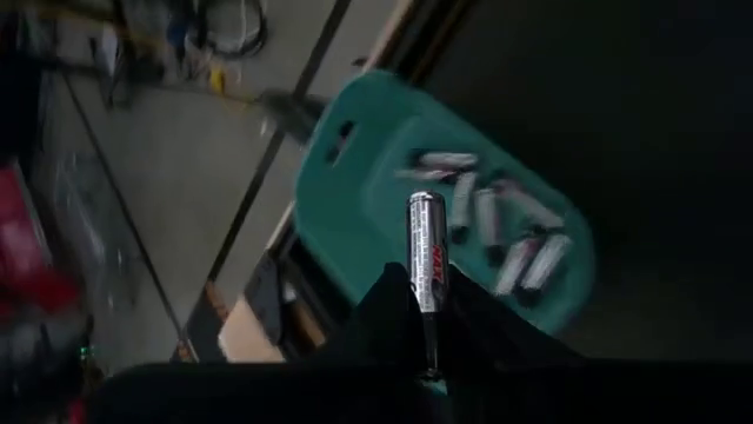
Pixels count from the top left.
Find which of the silvery battery and the teal tray lies farther from the camera. Use a full sentence. Comparing the teal tray and the silvery battery, the more distant object is the teal tray.
Longest visible extent of the silvery battery? Use a full sentence. At full length, the silvery battery measures close to 0.03 m.
